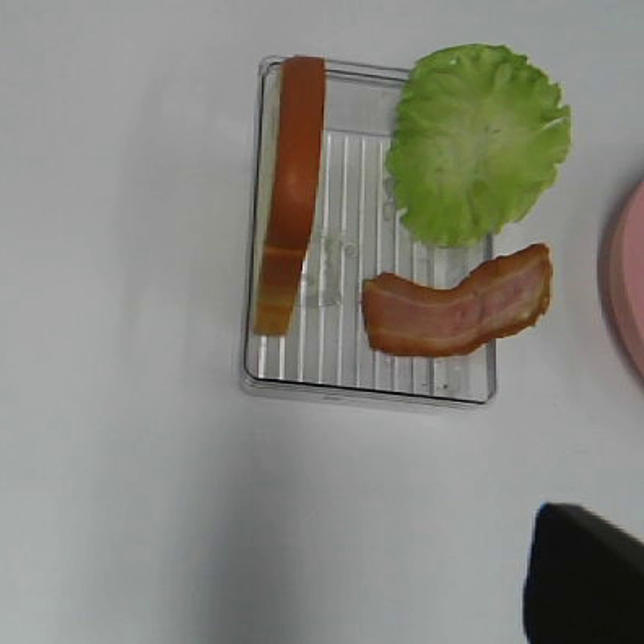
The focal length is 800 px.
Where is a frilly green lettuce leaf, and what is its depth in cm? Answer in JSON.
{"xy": [482, 134], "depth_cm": 44.8}
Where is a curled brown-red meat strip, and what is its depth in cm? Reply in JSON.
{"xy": [413, 317], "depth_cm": 46.5}
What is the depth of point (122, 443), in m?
0.432
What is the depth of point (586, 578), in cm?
10.4
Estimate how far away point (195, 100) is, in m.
0.496
